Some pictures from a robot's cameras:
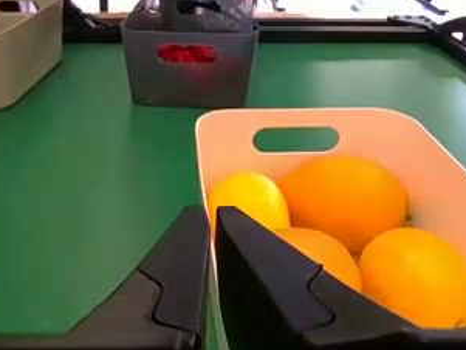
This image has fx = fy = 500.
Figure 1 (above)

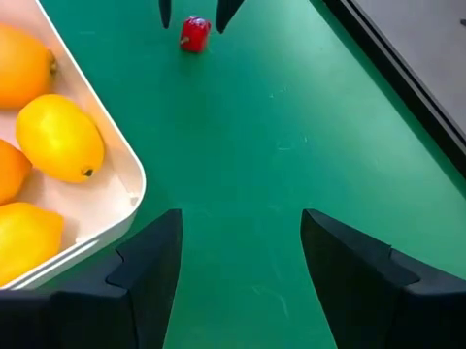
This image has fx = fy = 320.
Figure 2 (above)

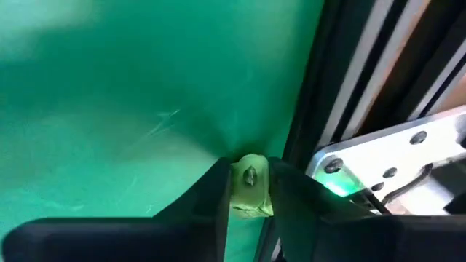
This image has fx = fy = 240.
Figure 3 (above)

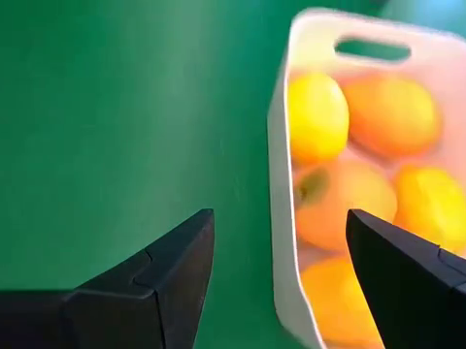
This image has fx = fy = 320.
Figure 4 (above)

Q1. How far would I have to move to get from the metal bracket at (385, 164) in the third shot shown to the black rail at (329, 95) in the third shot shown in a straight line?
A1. approximately 6.9 cm

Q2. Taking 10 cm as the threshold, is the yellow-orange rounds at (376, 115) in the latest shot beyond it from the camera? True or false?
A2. true

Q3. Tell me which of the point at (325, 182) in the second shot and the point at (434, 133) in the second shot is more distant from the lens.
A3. the point at (434, 133) in the second shot

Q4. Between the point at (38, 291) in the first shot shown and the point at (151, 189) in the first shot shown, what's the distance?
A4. approximately 12.4 cm

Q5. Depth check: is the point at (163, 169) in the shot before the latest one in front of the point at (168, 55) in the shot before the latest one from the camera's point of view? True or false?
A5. false

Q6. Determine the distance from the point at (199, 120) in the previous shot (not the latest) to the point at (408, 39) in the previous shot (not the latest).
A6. approximately 9.6 cm

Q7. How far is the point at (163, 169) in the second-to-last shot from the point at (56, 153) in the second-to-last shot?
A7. approximately 4.0 cm

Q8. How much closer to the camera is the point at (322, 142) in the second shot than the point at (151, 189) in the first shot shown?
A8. 7.3 cm

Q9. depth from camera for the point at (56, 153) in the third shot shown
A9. approximately 8.4 cm

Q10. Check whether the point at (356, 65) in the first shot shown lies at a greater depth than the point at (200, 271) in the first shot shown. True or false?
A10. true

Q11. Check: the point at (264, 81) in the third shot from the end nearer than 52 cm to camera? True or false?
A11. true

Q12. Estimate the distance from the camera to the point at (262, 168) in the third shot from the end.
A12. approximately 28.4 cm

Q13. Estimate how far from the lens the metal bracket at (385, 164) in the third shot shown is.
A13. approximately 13.2 cm

